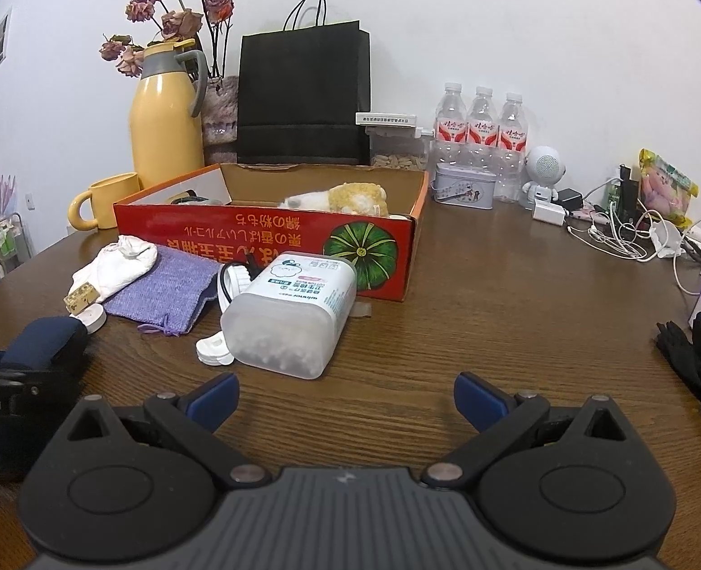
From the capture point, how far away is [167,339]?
0.222 metres

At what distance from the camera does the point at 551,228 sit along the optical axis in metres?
0.492

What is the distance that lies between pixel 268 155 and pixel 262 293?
20.05 inches

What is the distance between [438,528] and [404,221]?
0.718 ft

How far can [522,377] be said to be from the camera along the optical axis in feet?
0.653

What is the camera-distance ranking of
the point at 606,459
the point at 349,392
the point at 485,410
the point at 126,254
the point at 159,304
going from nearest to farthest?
the point at 606,459 → the point at 485,410 → the point at 349,392 → the point at 159,304 → the point at 126,254

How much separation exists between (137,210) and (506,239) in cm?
45.7

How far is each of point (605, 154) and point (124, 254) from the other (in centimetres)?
86.5

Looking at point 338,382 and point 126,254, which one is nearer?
point 338,382

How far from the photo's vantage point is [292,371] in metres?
0.194

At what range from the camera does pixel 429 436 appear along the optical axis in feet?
0.534

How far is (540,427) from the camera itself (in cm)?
7.5

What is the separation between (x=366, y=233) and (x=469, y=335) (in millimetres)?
109

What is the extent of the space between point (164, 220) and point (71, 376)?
0.179 meters

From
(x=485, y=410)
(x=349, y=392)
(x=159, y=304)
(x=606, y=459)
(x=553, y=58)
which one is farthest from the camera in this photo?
(x=553, y=58)

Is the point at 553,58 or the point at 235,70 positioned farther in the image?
the point at 235,70

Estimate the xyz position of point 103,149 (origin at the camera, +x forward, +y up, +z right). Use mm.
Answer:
(818, 451, -808)

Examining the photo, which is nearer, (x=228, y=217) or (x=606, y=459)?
(x=606, y=459)

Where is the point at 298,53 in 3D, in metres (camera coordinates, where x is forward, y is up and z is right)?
(0.517, 0.432, -0.096)

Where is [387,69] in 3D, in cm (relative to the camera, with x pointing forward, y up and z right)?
(59.0, 44.4, 7.6)

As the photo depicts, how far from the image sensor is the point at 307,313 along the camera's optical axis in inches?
7.32

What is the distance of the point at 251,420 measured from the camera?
0.169m

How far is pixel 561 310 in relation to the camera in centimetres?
27.2
